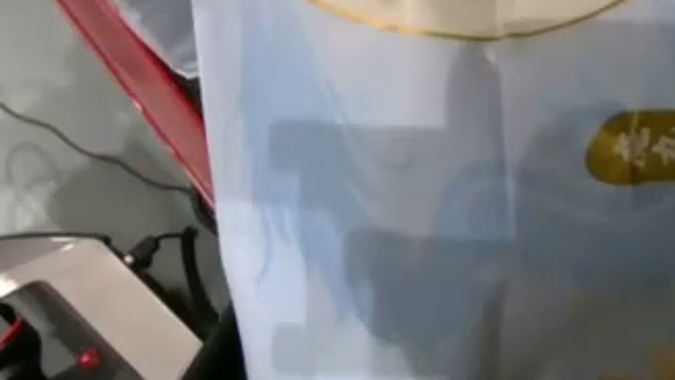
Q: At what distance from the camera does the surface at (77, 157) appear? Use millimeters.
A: 1294
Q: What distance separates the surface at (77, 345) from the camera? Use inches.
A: 39.6
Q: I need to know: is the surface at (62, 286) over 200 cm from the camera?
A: No.
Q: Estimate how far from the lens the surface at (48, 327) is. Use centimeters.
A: 101.3
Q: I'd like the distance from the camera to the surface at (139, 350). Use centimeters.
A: 100.9
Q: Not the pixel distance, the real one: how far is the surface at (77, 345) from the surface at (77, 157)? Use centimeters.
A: 41.0
